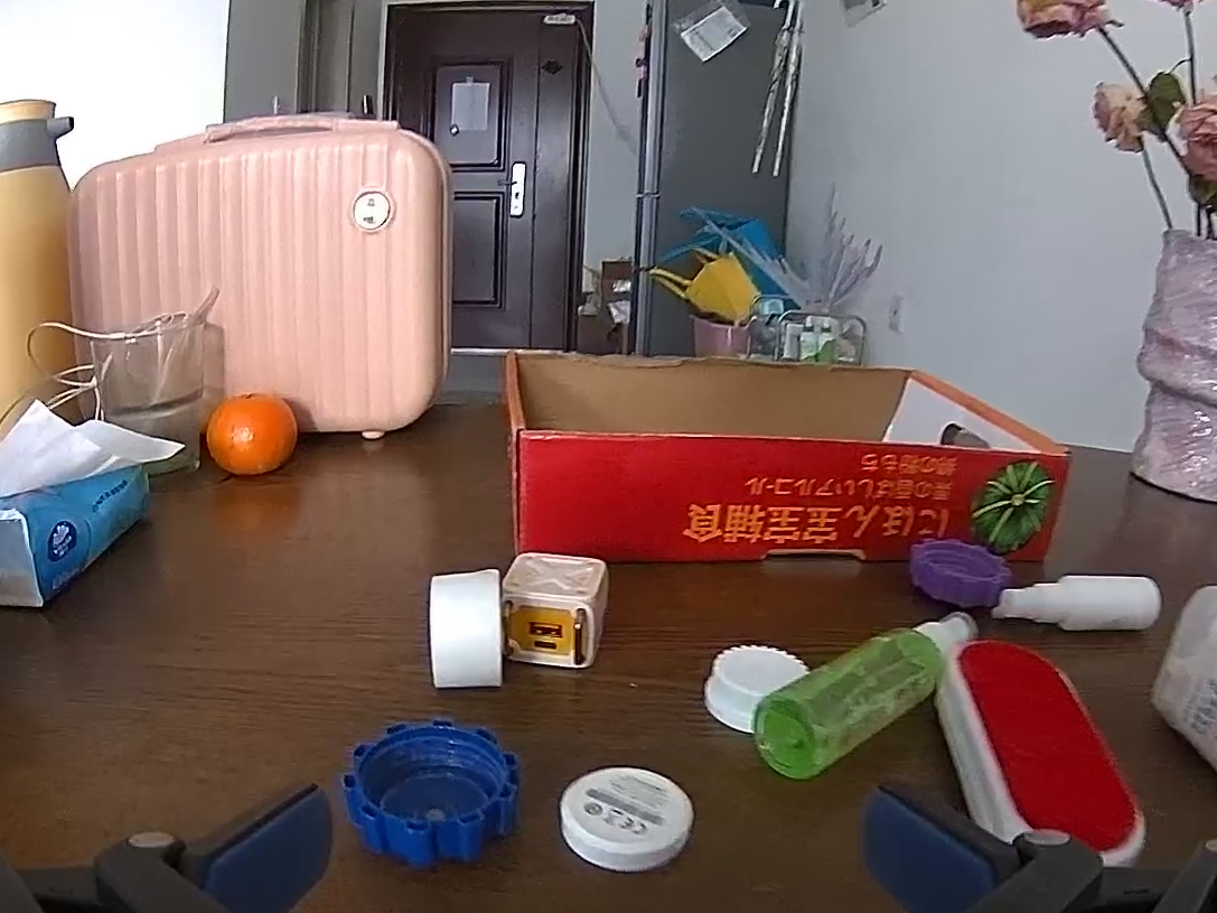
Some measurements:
Input: A curtain drawn across the picture starting from the right side would cover which first, the beige charger cube at column 554, row 611 or the tissue pack?
Output: The beige charger cube.
Input: Which side edge of the image is the white round disc not nearer to than the blue cap at column 430, row 788, right or left?
Output: Left.
Input: If the tissue pack had been mistakenly moved to exactly where the beige charger cube at column 554, row 611 is, which way would it need to go back in the image, right or left?
Output: Left.
Input: Coming at the blue cap at column 430, row 788 from the side opposite the white round disc: is that the left or right in the camera image?
Output: Left.
Input: If the image is rotated 180 degrees, which side of the thermos does the green bottle at column 850, row 699 end up on: left or right?
Output: Left.
Input: Is the thermos closer to the image's left edge than to its right edge?
Output: Yes.
